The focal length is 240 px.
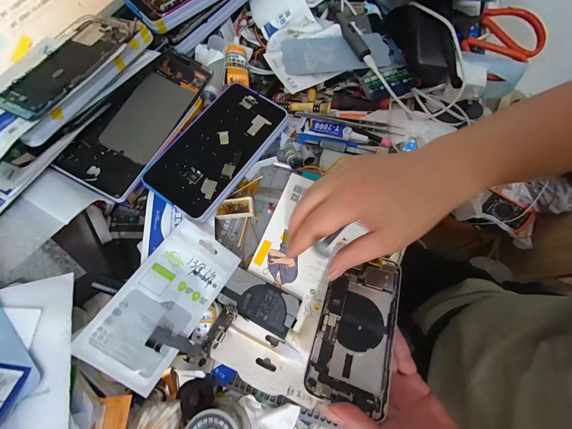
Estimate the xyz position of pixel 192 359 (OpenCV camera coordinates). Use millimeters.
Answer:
(-93, 145, 244)

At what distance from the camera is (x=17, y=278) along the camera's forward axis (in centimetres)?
23.1

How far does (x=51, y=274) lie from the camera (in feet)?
0.774

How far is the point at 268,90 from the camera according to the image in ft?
1.269

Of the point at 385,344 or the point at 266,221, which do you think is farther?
the point at 266,221

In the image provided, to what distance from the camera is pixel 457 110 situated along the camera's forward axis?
1.183 feet

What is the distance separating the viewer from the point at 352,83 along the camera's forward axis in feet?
1.191

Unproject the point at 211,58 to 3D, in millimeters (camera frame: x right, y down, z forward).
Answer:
(-112, -234, 367)

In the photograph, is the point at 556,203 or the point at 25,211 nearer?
the point at 25,211

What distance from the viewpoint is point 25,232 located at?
254 mm

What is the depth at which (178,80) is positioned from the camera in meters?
0.337

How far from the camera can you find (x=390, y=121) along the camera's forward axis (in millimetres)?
349

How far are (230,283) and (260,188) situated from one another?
130 millimetres

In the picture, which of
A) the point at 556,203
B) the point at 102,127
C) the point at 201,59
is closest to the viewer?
the point at 102,127

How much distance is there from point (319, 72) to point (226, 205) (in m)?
0.236

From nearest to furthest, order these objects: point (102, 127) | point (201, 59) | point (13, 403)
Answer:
point (13, 403)
point (102, 127)
point (201, 59)

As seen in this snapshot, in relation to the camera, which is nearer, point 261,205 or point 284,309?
point 284,309

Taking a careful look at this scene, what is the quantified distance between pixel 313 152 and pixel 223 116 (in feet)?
0.432

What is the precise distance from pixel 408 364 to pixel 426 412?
36 mm

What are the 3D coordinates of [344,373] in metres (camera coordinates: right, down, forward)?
(0.054, 0.145, 0.222)

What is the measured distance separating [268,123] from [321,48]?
152mm

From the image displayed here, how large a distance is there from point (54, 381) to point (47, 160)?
22.4cm

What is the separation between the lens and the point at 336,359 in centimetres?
22.8
